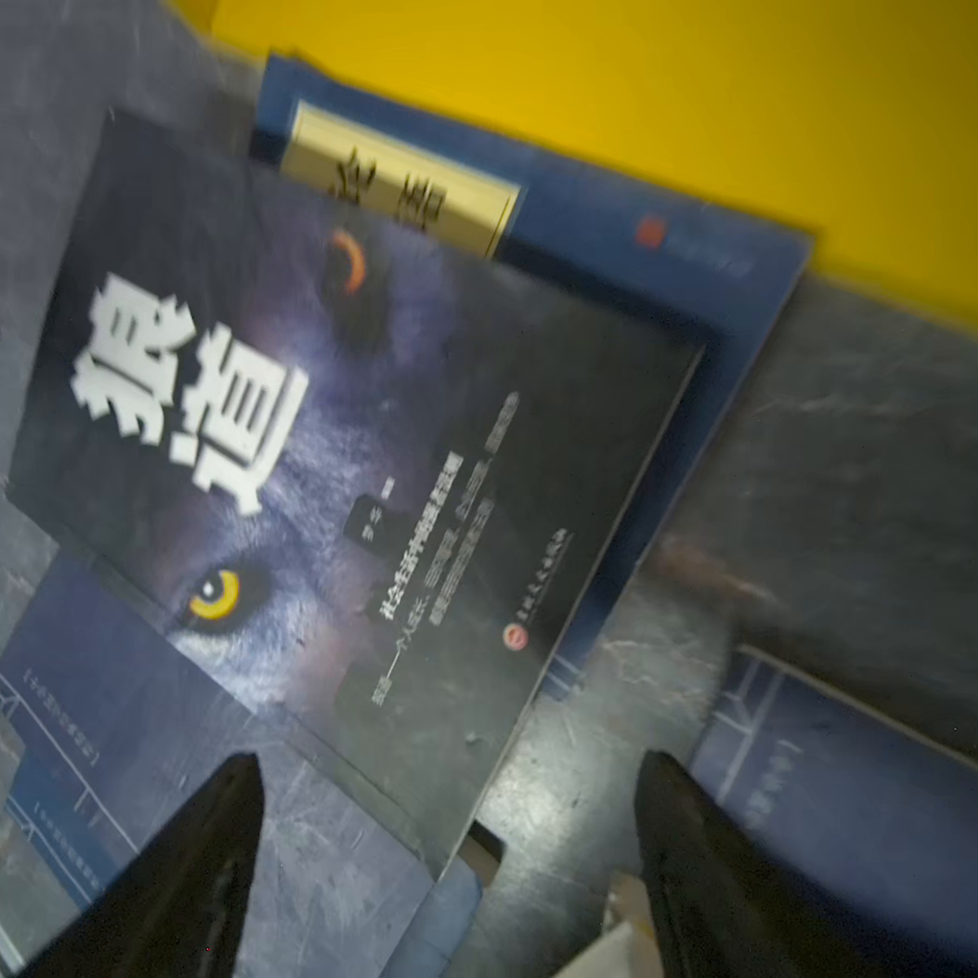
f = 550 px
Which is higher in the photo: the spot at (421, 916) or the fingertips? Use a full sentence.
The fingertips are higher in the photo.
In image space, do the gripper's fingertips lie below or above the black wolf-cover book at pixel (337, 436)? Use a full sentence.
In the picture, the gripper's fingertips are below the black wolf-cover book at pixel (337, 436).
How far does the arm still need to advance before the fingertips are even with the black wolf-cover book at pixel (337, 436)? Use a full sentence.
Along the gripper's pointing direction, the black wolf-cover book at pixel (337, 436) lies ahead of the fingertips by 3.4 in.
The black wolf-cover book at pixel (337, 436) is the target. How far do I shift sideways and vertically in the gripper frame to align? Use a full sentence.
The sideways and vertical offset from the gripper's axis to the black wolf-cover book at pixel (337, 436) is 1.3 in left and 1.0 in up.
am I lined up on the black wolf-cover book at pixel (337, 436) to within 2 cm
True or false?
False.
